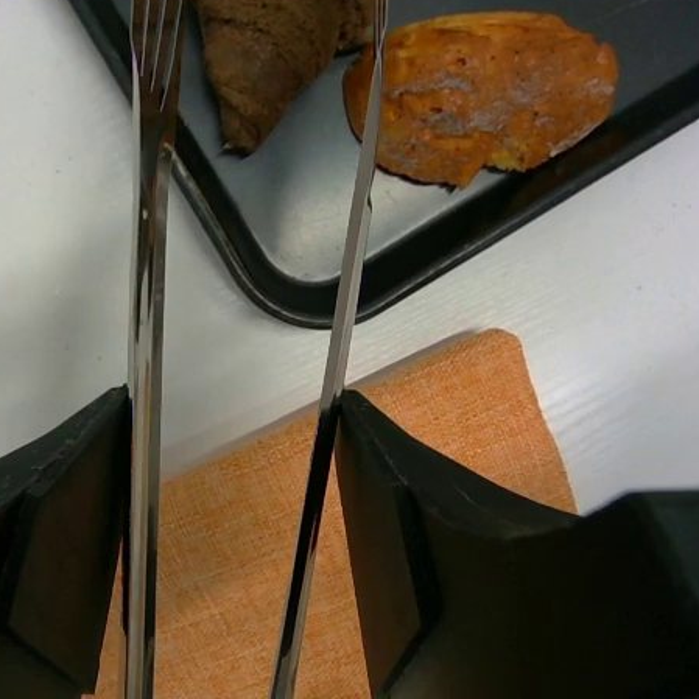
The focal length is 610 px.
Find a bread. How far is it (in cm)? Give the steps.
Position in the image: (498, 91)
Edge pixels: (497, 13), (497, 167)
Apparent span = 167 − 13 = 154 px
Actual span ≈ 5.5 cm
Depth = focal length × actual span / apparent span = 610 × 5.5 / 154 = 21.8 cm
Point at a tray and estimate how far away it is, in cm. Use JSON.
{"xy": [671, 10], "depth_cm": 24.7}
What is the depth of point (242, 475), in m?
0.223
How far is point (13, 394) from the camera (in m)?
0.232
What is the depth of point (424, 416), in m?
0.228
